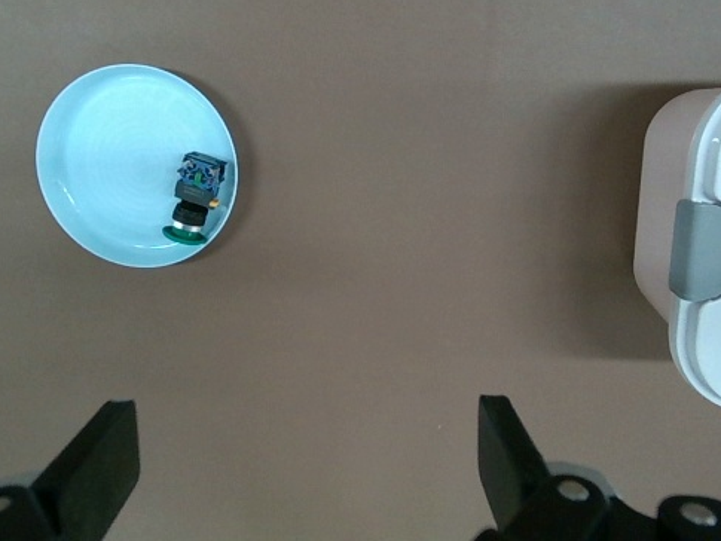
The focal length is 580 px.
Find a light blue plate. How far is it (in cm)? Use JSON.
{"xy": [116, 133], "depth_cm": 52.3}
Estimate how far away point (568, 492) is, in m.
0.102
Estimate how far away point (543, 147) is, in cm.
50.0
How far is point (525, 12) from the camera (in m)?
0.478
